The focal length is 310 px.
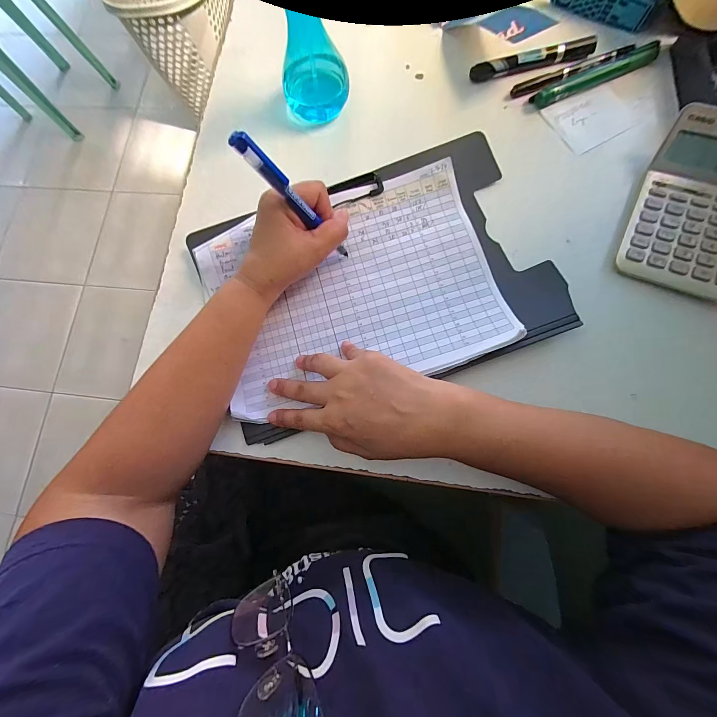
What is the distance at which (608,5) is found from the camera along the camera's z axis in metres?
0.356

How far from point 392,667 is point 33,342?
1.549 m

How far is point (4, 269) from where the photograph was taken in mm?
1186

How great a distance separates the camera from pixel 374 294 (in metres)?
0.327

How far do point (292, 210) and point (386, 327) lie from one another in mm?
138

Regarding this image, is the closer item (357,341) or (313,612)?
(313,612)

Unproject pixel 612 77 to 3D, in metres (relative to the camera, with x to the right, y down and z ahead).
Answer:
(0.284, -0.314, 0.348)

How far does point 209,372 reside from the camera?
0.270 metres

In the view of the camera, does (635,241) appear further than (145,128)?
No

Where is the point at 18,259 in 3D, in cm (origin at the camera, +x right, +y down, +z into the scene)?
(-131.8, -38.3, 120.8)

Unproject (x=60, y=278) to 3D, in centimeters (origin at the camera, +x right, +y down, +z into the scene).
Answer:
(-116.9, -31.5, 122.1)

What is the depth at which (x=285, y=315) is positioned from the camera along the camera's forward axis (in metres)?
0.330

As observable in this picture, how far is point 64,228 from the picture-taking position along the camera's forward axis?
4.005 ft

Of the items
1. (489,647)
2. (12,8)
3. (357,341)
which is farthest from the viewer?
(12,8)

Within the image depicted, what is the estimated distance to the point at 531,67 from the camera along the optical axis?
1.175 ft

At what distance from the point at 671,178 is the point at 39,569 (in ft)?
2.013

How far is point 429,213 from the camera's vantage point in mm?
339

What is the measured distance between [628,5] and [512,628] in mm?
628

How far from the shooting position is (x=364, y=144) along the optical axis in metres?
0.370

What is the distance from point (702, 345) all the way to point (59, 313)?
5.374 ft

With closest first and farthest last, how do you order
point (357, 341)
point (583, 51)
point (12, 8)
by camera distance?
point (357, 341) < point (583, 51) < point (12, 8)

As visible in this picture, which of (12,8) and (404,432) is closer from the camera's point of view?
(404,432)

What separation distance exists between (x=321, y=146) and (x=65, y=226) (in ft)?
4.609
